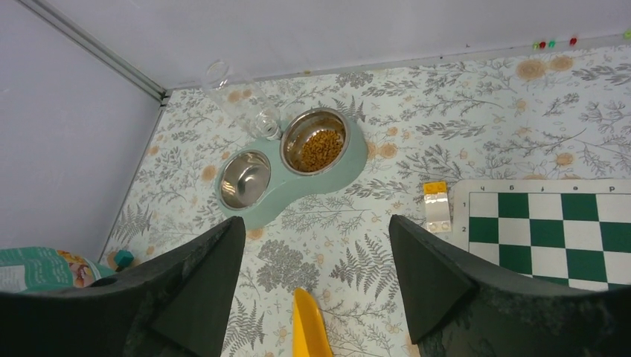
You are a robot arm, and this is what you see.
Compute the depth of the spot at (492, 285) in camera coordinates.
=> Depth: 6.7 centimeters.
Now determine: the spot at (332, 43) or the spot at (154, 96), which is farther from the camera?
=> It would be the spot at (154, 96).
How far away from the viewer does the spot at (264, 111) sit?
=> Maybe 53.6 centimeters.
